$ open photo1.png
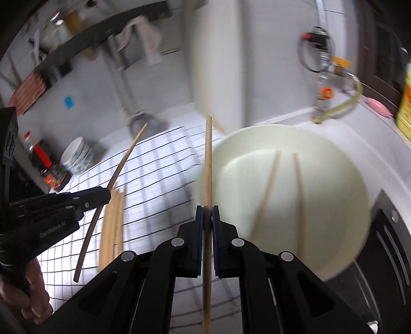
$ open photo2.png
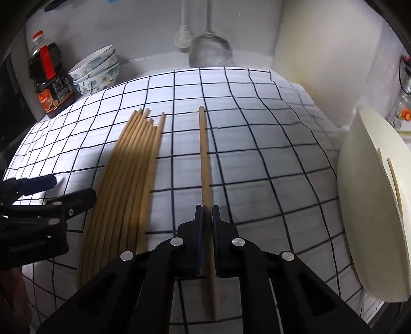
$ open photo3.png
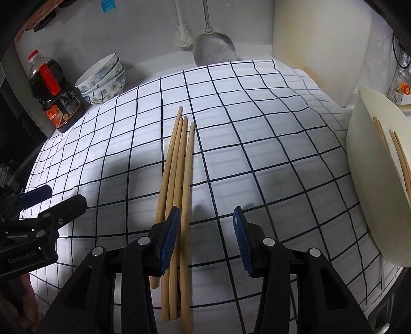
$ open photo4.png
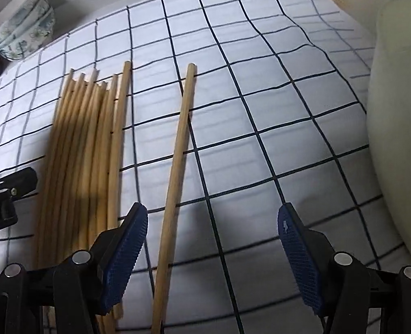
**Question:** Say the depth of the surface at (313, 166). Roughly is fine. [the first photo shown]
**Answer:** The camera is 0.28 m from the surface at (313, 166).

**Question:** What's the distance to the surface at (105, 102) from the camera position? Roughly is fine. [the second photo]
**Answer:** The camera is 0.22 m from the surface at (105, 102).

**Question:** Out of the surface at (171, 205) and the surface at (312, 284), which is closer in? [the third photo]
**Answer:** Pretty sure it's the surface at (312, 284).

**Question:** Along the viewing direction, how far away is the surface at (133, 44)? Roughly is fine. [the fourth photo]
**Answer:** I'd say 0.26 m.

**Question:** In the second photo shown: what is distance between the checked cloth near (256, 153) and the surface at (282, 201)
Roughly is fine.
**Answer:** Somewhere around 0.06 m.

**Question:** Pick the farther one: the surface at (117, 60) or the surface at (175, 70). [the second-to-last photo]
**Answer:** I'd go with the surface at (175, 70).

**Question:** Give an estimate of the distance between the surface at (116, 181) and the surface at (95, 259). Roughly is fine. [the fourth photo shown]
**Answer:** Around 0.11 m.

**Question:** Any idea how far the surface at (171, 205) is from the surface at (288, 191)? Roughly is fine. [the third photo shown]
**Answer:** Looks like 0.12 m.

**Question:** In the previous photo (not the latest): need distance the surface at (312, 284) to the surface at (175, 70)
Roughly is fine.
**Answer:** About 0.44 m, straight-line.

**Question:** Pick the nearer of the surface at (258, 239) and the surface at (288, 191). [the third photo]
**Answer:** The surface at (258, 239), by the look of it.

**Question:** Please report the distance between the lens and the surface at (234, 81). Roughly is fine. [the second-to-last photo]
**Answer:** I'd say 0.25 m.

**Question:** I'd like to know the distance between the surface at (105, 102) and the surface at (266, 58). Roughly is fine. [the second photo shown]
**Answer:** 0.42 m

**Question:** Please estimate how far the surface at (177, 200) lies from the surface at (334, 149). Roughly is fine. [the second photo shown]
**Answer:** Roughly 0.23 m in a straight line.

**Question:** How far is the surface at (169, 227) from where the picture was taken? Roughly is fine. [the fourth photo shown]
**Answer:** Estimated at 0.16 m.

